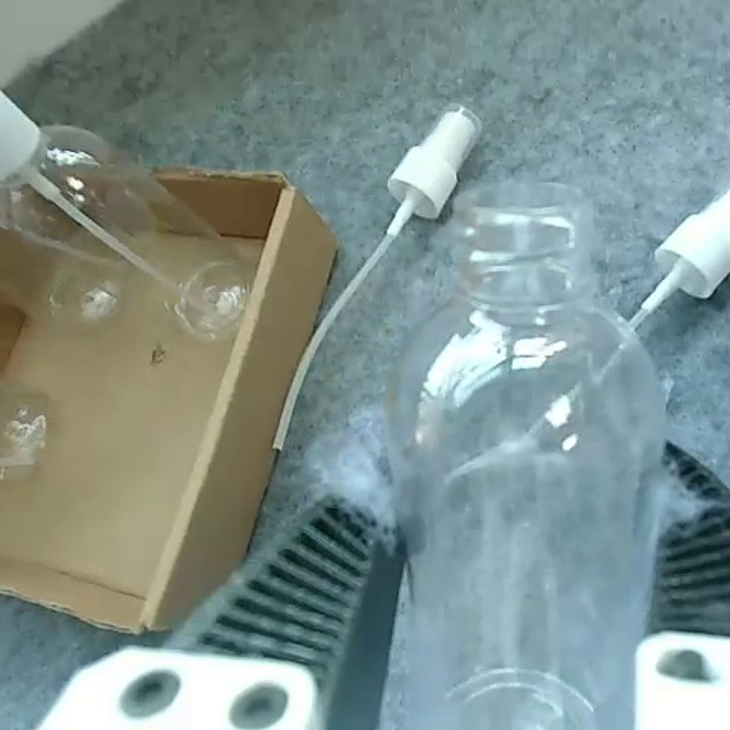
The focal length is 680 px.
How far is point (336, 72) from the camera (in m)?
0.310
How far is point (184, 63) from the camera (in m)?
0.338
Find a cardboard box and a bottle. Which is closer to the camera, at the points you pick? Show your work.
Cardboard box: pixel (133, 517), depth ≈ 26.1 cm
Bottle: pixel (66, 189), depth ≈ 20.3 cm
Compare the depths: 20.3 < 26.1
Closer to the camera: bottle
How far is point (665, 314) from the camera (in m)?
0.235
